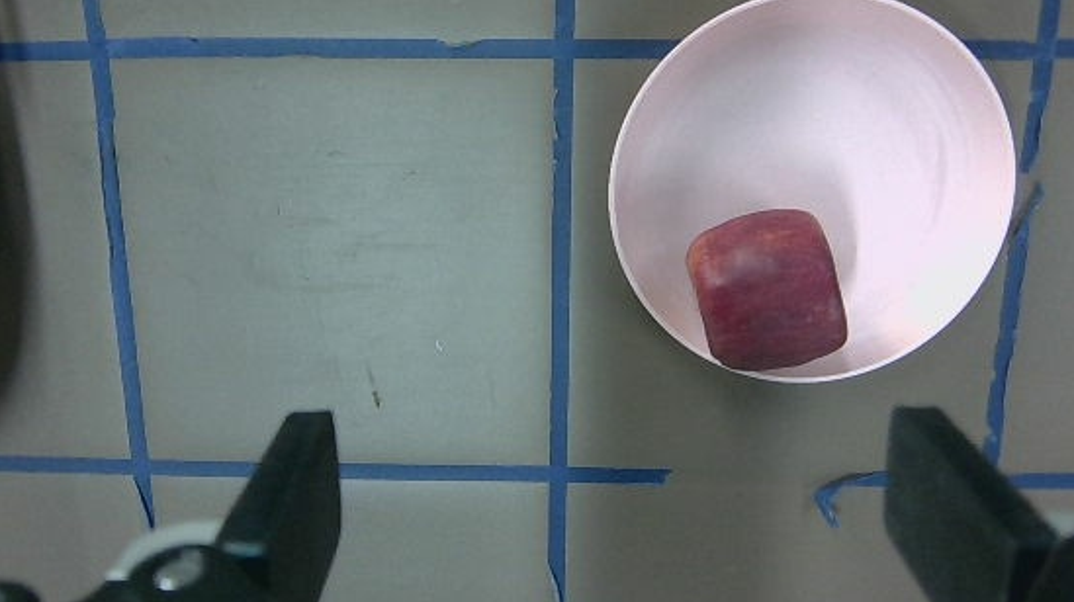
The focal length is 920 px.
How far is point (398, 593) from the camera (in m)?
0.534
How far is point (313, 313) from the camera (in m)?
0.495
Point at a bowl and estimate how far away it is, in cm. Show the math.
Pixel: (830, 102)
Edges: (609, 185), (1014, 185)
Size in the image = 1014 - 609 = 405 px
Real size ≈ 19.7 cm
Distance from the camera = focal length × real size / size in the image = 920 × 19.7 / 405 = 44.8 cm
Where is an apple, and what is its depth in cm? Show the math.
Pixel: (760, 268)
Edges: (748, 214), (786, 365)
Size in the image = √((786 - 748)² + (365 - 214)²) = 156 px
Real size ≈ 7.1 cm
Distance from the camera = focal length × real size / size in the image = 920 × 7.1 / 156 = 41.9 cm
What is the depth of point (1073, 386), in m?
0.496
